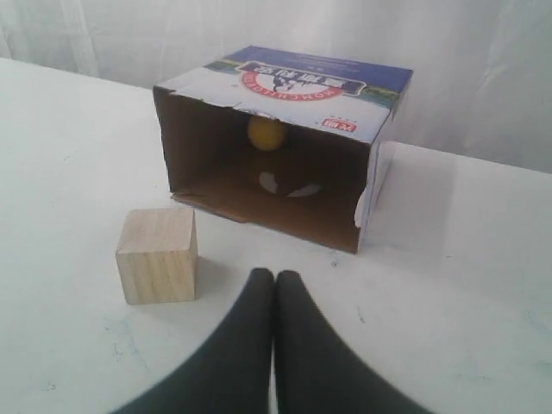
Q: Report the depth value at point <378, 394>.
A: From the lens, point <378, 394> is about 6.4 centimetres away.
Q: Is the gap between the camera and point <270, 157> smaller than 40 centimetres? Answer yes or no.
A: No.
Q: How far apart, point to point, are point <544, 121> and point <418, 53>?
A: A straight line from point <544, 121> to point <418, 53> would be 21.7 centimetres long.
Q: Looking at this photo, what's the depth of point <544, 121>?
A: Seen from the camera, point <544, 121> lies at a depth of 66.0 centimetres.
Q: Let me know the depth of point <488, 183>.
A: The range from the camera to point <488, 183> is 57.7 centimetres.
